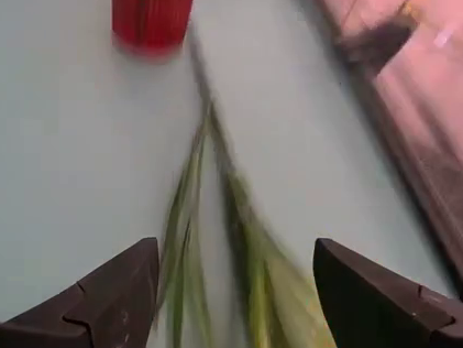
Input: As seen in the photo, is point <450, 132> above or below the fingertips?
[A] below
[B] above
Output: [B] above
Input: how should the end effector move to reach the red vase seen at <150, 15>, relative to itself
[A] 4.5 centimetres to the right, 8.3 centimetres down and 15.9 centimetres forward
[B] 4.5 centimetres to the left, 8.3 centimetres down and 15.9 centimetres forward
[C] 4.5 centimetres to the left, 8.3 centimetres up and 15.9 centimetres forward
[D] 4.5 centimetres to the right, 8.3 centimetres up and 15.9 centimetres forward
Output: [C] 4.5 centimetres to the left, 8.3 centimetres up and 15.9 centimetres forward
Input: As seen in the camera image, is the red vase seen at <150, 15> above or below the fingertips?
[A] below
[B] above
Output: [B] above
